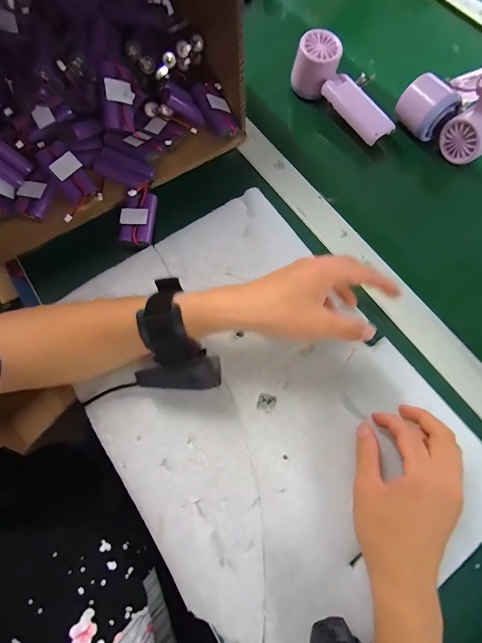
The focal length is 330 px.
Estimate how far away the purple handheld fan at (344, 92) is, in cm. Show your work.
Edges: (302, 35), (372, 146)
True span ≈ 16.8 cm
Apparent span = √((372 - 302)² + (146 - 35)²) = 131 px
Distance = focal length × true span / apparent span = 330 × 16.8 / 131 = 42.3 cm
